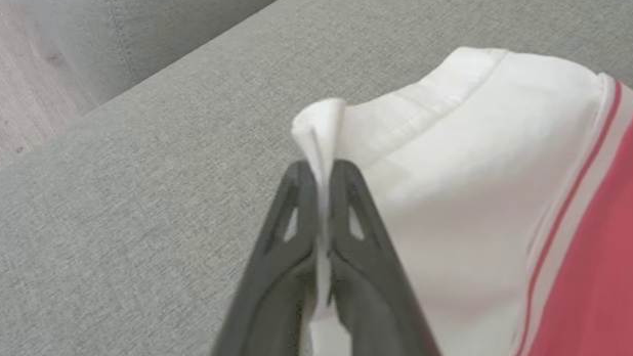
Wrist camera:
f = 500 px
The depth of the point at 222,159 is 240 mm.
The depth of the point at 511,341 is 156 mm.
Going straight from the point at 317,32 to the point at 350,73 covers 47 mm.
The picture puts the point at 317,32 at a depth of 287 mm.
